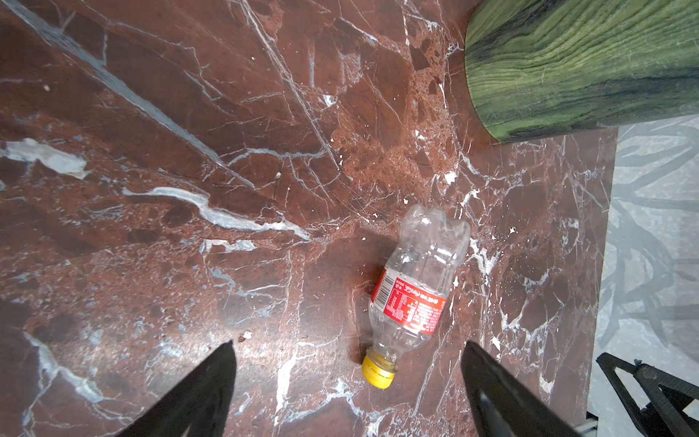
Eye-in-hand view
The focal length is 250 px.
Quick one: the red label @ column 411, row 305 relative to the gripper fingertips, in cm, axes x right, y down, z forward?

(5.4, 1.7, 10.9)

